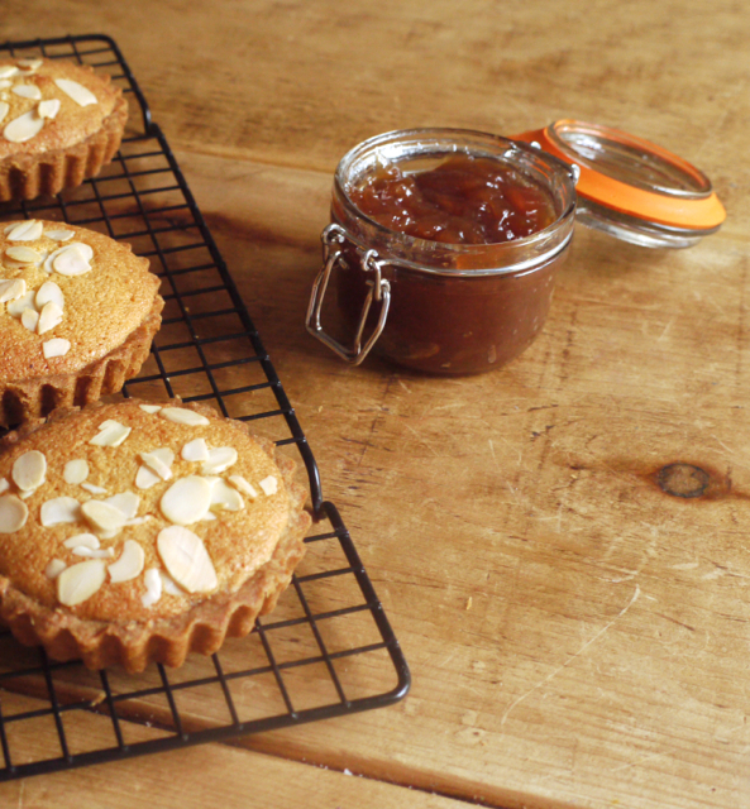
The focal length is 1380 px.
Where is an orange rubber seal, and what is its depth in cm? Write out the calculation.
Pixel: (635, 195)
Edges: (514, 137), (721, 220)
Span in the image = sqrt((721 - 514)^2 + (220 - 137)^2) = 223 px
True span: about 9.2 cm
Depth = focal length * true span / span in the image = 1380 * 9.2 / 223 = 56.9 cm
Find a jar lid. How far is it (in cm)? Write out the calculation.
Pixel: (634, 183)
Edges: (525, 133), (717, 229)
Span in the image = sqrt((717 - 525)^2 + (229 - 133)^2) = 215 px
True span: about 9.0 cm
Depth = focal length * true span / span in the image = 1380 * 9.0 / 215 = 57.8 cm
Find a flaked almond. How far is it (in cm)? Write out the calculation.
Pixel: (186, 559)
Edges: (165, 529), (210, 590)
Span in the image = sqrt((210 - 165)^2 + (590 - 529)^2) = 76 px
True span: about 2.3 cm
Depth = focal length * true span / span in the image = 1380 * 2.3 / 76 = 41.8 cm
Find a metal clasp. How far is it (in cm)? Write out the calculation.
Pixel: (375, 293)
Edges: (339, 225), (354, 364)
Span in the image = sqrt((354 - 339)^2 + (364 - 225)^2) = 140 px
True span: about 5.1 cm
Depth = focal length * true span / span in the image = 1380 * 5.1 / 140 = 50.3 cm
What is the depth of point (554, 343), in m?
0.562
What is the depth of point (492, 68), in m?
0.748
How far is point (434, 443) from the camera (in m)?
0.511
